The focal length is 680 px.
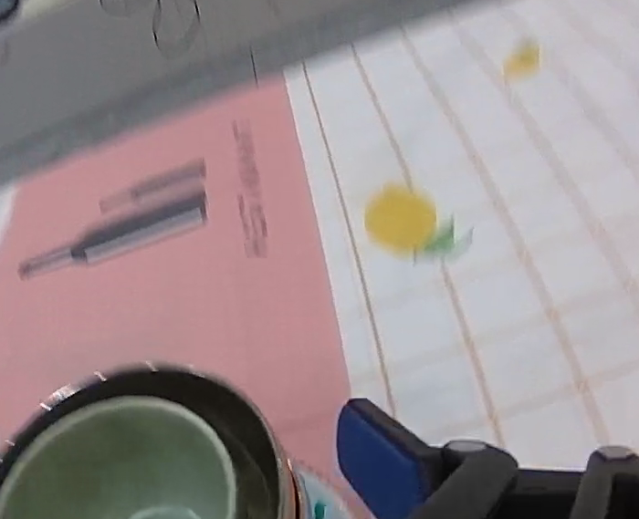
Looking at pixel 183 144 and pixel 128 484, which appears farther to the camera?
pixel 183 144

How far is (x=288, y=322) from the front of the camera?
41.3cm

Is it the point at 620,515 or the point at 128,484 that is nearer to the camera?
the point at 620,515

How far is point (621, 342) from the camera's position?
1.085ft

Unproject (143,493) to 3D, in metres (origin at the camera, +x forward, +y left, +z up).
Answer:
(0.248, 0.065, -0.091)

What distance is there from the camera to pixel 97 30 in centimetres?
144.0

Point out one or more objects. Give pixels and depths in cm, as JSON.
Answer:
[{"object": "steel bowl", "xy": [252, 443], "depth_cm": 22.4}, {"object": "pale green bowl", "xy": [110, 516], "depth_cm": 24.5}, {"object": "tablecloth", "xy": [174, 268], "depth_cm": 47.7}]

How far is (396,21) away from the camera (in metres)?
1.422

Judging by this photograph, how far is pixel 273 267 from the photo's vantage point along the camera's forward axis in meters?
0.449

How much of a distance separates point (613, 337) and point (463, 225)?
4.91 inches

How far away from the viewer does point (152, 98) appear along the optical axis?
60.01 inches

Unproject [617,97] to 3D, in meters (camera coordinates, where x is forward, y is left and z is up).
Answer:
(0.454, -0.221, 0.113)

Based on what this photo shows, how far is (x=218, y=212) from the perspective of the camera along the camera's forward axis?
50.7cm

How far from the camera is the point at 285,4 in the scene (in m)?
1.485

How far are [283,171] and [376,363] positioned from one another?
0.197 meters

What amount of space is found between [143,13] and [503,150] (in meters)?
1.205

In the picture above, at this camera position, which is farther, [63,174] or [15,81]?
[15,81]

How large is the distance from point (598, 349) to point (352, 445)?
0.243 metres
